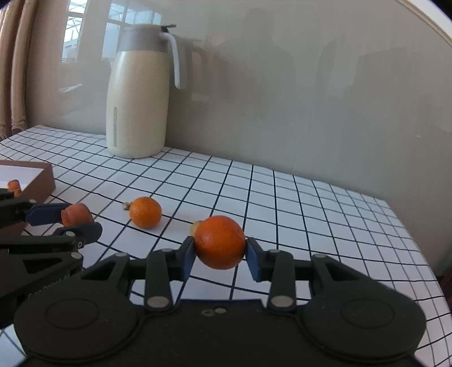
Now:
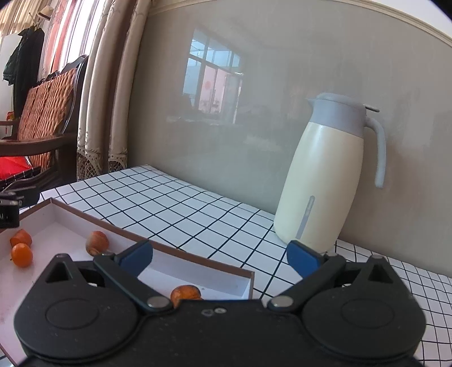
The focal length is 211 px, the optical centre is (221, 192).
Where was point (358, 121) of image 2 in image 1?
[152, 39]
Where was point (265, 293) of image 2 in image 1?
[73, 185]
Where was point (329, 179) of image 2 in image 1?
[127, 90]
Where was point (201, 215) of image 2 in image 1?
[59, 147]
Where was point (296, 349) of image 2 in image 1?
on the gripper
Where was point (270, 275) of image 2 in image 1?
[84, 174]
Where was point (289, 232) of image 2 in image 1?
[110, 143]
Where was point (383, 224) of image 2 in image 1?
[219, 128]
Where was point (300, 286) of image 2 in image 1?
on the gripper
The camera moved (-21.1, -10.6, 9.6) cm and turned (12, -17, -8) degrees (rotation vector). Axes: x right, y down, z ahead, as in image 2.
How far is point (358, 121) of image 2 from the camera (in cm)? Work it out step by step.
Match in image 1: (152, 39)
Lens distortion: too large to triangulate
Estimated depth ~ 26.9 cm
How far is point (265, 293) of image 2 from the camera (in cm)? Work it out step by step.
Match in image 1: (73, 185)
Lens distortion: too large to triangulate
Estimated depth ~ 25.1 cm
